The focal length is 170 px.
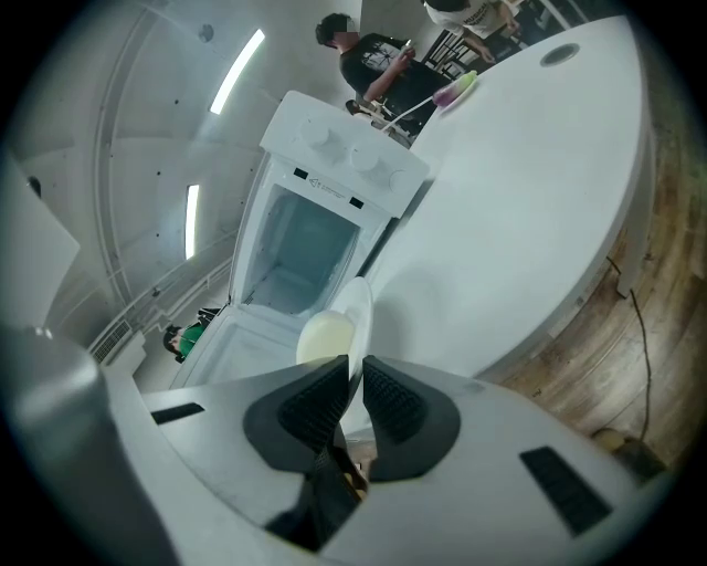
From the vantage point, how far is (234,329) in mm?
297

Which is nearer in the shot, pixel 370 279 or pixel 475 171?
pixel 475 171

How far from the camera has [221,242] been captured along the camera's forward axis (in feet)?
12.174

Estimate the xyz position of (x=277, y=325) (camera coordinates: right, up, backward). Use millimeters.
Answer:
(-182, -118, -358)

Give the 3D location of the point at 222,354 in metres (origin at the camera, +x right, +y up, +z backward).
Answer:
(-0.255, -0.152, -0.249)

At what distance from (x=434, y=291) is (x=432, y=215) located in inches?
4.37

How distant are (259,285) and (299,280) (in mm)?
166

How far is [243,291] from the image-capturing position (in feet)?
1.078

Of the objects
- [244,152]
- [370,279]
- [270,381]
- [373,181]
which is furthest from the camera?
[244,152]

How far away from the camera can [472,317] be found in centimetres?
9.8

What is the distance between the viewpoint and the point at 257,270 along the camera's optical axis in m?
0.406

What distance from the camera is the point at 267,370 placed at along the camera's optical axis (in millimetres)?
280

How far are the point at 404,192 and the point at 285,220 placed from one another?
0.378 metres

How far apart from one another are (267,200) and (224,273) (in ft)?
15.476

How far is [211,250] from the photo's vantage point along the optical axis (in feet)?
11.038

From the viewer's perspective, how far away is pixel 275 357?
0.308 metres

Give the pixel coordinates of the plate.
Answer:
(356, 308)
